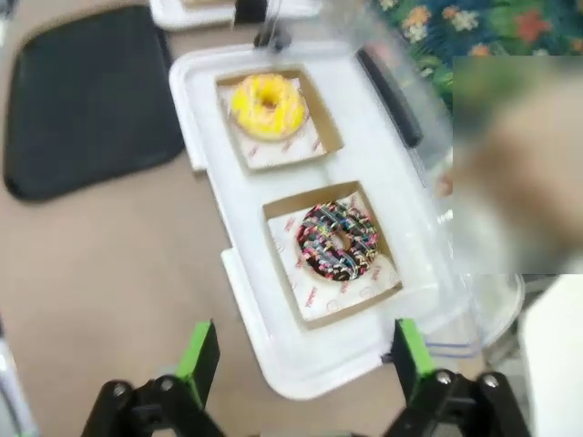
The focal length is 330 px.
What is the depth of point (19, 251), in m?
0.299
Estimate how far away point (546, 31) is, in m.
0.313
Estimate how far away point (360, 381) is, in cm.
35.8
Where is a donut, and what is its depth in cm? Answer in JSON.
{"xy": [337, 237], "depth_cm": 36.5}
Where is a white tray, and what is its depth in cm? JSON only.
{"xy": [304, 363], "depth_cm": 34.3}
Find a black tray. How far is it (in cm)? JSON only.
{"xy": [92, 113], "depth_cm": 37.0}
